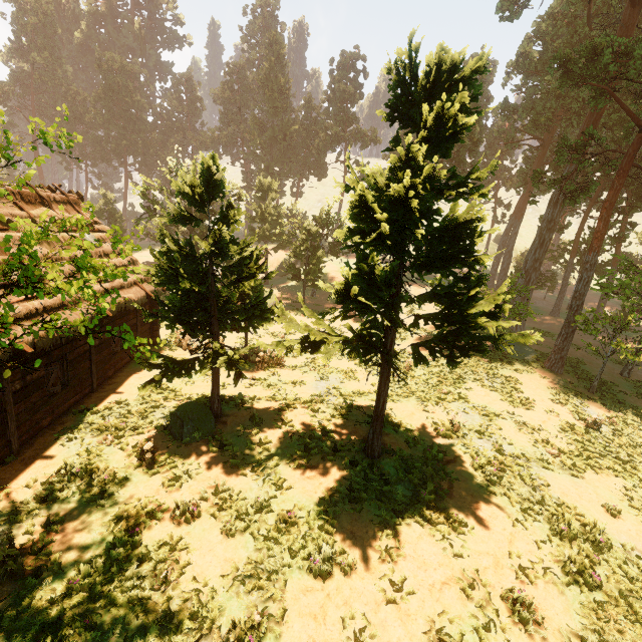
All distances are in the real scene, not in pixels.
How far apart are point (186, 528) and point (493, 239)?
79.5m

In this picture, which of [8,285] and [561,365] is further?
[561,365]

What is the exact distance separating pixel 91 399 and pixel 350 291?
39.8ft

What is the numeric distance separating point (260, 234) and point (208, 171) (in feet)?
103

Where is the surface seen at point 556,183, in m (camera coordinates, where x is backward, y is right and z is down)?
(-21.88, 16.03, -9.40)

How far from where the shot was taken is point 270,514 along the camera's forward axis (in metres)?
8.59

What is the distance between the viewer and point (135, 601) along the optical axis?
6480 mm

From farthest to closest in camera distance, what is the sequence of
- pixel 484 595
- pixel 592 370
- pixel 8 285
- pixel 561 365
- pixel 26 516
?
pixel 592 370, pixel 561 365, pixel 26 516, pixel 484 595, pixel 8 285

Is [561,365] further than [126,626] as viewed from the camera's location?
Yes

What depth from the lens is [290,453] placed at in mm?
10547

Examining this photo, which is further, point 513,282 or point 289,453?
point 513,282

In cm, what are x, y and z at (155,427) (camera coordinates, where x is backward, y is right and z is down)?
(-1137, -584, 378)

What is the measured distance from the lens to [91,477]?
9125 millimetres

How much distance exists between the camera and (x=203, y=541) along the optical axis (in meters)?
7.77

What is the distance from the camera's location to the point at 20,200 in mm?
13008

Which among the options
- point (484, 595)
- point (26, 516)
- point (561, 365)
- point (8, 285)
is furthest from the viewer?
point (561, 365)

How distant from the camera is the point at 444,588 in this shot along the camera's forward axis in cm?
712

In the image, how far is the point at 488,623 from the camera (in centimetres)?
649

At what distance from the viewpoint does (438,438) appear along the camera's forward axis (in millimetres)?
11953

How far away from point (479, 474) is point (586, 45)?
2434 centimetres

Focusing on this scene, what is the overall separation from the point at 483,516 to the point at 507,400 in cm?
836

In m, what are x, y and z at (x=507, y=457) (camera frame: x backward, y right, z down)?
(-11.32, 6.56, 4.83)

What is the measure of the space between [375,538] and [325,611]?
81.2 inches
